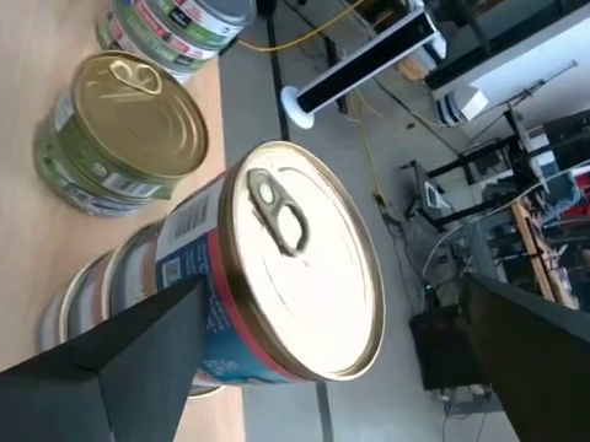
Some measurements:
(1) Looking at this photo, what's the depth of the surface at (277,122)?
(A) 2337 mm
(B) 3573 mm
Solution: (A)
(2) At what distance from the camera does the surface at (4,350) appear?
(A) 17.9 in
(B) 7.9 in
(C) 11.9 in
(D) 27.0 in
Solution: (B)
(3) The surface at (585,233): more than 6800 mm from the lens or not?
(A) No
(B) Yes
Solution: (A)
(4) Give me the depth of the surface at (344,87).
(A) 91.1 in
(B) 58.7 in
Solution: (A)
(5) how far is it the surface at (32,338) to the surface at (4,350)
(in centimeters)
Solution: 1.3 cm
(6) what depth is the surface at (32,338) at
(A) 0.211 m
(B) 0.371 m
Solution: (A)
